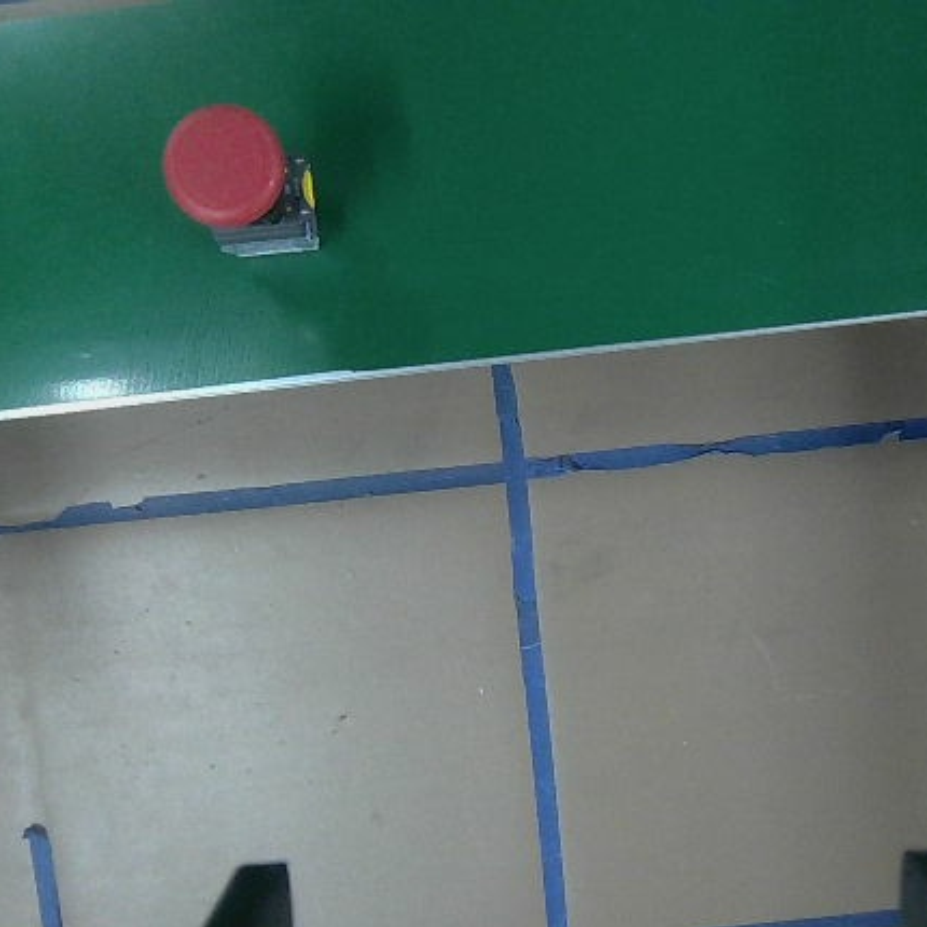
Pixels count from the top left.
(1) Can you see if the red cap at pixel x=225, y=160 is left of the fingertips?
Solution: yes
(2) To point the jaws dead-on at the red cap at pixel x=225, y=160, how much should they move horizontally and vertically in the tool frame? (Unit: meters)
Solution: left 0.108 m / up 0.155 m
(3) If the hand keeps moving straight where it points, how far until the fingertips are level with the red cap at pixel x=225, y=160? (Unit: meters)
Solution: 0.187 m
